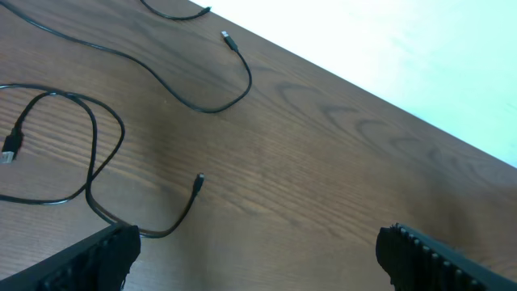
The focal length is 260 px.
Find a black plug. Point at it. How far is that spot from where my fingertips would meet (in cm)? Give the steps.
Where the fingertips would meet: pixel (257, 238), depth ≈ 9.5 cm
Black plug: pixel (13, 141), depth ≈ 32.6 cm
Ahead = object depth - fingertip depth = 32.6 - 9.5 = 23.1 cm
Right of the fingertips ≈ -30.9 cm
Down from the fingertips ≈ -4.0 cm
Distance = √(ahead² + right² + down²) = √(23.1² + (-30.9)² + (-4.0)²) = 38.8 cm
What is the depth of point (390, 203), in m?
0.562
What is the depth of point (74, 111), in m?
0.366
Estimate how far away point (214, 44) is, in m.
0.493
